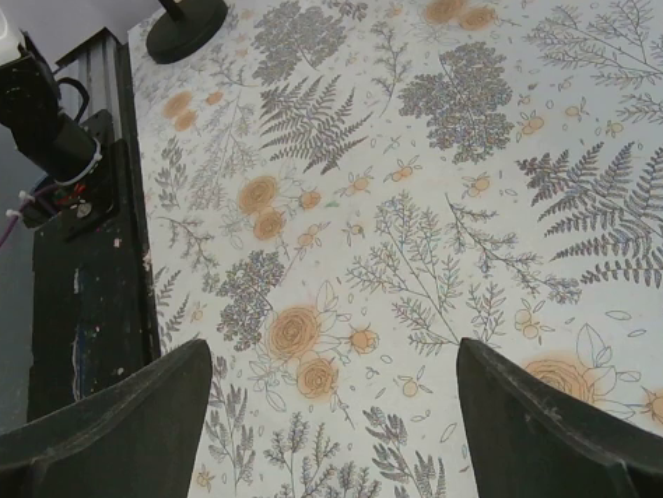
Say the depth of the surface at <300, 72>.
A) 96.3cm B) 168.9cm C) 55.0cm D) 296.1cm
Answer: C
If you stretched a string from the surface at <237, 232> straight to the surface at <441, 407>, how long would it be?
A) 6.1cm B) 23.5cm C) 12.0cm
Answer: B
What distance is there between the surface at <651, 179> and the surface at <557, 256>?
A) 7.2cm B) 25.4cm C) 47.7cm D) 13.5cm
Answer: A
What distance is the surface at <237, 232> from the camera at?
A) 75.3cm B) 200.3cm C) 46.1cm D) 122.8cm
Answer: C
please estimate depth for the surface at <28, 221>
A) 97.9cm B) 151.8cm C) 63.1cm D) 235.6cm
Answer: C
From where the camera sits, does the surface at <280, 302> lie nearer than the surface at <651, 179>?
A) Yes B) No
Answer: B
